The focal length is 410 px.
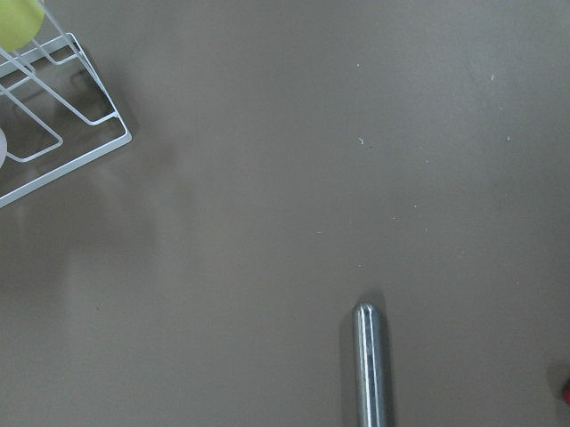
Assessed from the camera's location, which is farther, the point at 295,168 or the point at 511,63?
the point at 511,63

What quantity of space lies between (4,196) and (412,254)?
37.9cm

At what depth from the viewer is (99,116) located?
15.91 inches

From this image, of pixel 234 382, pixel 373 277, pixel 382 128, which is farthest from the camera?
pixel 382 128

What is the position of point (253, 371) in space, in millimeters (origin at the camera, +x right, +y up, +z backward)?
(-28, -136, -362)

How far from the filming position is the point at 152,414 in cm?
35.0

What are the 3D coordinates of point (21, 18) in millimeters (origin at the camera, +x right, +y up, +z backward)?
(-197, 148, -307)

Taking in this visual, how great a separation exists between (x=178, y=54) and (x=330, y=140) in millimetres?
180

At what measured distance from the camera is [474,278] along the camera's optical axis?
392mm

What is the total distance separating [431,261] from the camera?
393 millimetres

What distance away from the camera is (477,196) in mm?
411

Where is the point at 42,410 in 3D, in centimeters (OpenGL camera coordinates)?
(-20.4, -16.3, -34.5)

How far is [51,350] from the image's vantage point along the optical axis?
35.6 centimetres

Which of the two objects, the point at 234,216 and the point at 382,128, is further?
the point at 382,128

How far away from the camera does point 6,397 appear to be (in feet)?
1.14

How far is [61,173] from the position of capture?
0.39m

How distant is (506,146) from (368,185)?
15.2cm

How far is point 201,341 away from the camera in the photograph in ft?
1.20

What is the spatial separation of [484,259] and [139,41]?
1.341 feet

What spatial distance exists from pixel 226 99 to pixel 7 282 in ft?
0.86

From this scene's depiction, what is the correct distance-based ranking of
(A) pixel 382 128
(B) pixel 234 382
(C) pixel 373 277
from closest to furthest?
(B) pixel 234 382
(C) pixel 373 277
(A) pixel 382 128

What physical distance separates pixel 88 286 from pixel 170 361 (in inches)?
3.93

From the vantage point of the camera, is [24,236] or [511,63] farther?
[511,63]
